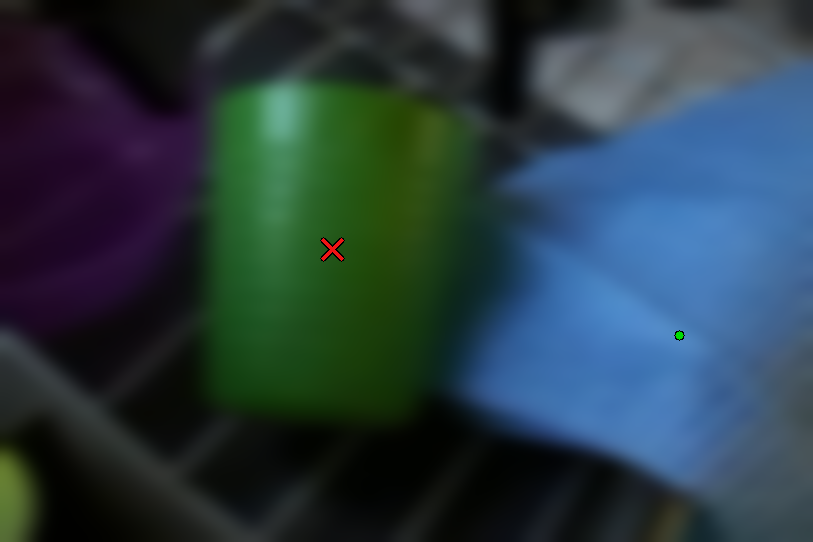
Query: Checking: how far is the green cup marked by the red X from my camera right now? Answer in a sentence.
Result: The camera sees the green cup marked by the red X at a depth of 21.8 cm.
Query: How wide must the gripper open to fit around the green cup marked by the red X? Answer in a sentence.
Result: To grasp the green cup marked by the red X, the gripper must open about 5.9 cm.
